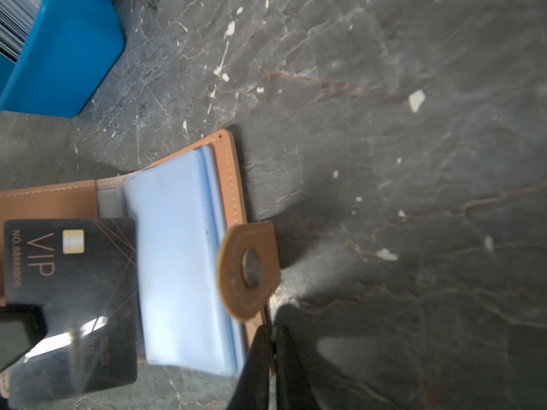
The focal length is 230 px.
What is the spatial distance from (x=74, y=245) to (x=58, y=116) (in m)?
0.108

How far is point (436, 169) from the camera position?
0.071 meters

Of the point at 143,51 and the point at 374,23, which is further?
the point at 143,51

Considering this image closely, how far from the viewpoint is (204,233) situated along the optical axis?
10.4 centimetres

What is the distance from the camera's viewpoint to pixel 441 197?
7.1 centimetres

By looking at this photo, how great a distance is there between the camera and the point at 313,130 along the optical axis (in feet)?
0.292

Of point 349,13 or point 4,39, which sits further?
point 4,39

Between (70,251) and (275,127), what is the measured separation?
0.116 m

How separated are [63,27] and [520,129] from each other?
0.194 metres

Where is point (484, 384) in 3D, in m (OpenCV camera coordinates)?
(0.062, 0.049, 0.067)

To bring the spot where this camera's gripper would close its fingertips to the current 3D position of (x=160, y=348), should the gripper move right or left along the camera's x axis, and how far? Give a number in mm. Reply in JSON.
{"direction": "left", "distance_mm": 58}

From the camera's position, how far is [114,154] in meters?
0.153

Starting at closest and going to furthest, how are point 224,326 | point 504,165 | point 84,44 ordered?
point 504,165 → point 224,326 → point 84,44

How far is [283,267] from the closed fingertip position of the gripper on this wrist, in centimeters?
2.7

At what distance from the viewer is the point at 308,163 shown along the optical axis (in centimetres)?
9.0

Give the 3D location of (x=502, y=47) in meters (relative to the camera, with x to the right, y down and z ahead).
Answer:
(0.063, -0.041, 0.064)

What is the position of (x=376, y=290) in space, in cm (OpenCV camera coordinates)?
(3.6, 2.8, 8.0)

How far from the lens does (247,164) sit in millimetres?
104

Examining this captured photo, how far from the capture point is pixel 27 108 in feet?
0.485

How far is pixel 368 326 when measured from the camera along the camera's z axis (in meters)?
0.081

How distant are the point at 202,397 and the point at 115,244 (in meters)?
0.088

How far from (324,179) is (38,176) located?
0.269m

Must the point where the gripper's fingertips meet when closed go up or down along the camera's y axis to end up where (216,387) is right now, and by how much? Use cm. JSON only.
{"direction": "down", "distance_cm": 3.5}

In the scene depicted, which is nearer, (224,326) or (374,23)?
(374,23)

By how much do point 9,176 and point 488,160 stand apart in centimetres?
39.6

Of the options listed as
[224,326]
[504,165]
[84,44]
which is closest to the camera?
[504,165]

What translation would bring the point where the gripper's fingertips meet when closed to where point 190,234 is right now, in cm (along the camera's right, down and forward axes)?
(-3.8, -3.8, 1.4)
